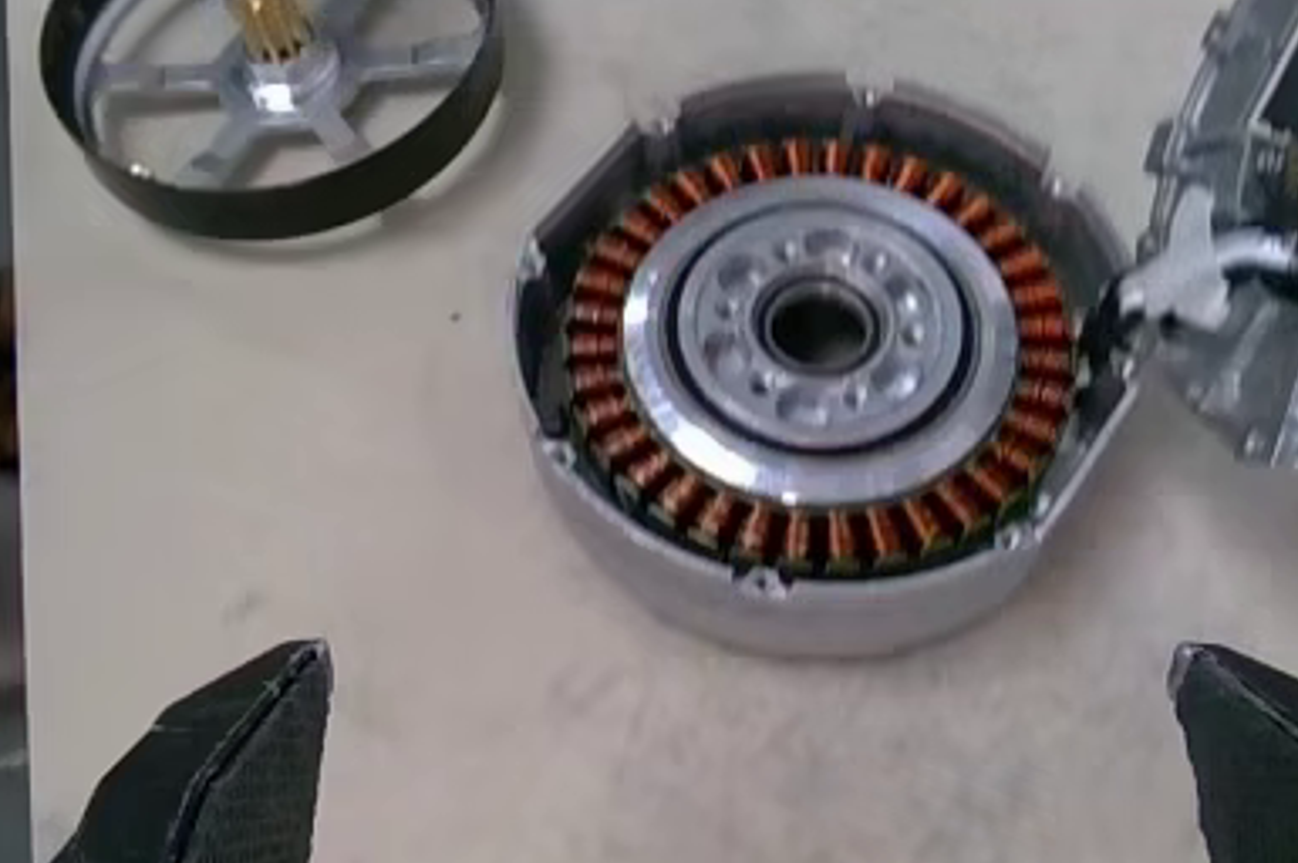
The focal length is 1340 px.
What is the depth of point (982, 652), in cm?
19.6
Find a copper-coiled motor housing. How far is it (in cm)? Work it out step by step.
Position in the image: (820, 419)
Edges: (558, 212), (1067, 505)
Size in the image = sqrt((1067 - 558)^2 + (505 - 212)^2) = 587 px
True size ≈ 8.7 cm
Distance from the camera = focal length * true size / size in the image = 1340 * 8.7 / 587 = 19.9 cm
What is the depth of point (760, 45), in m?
0.256
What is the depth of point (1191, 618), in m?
0.197
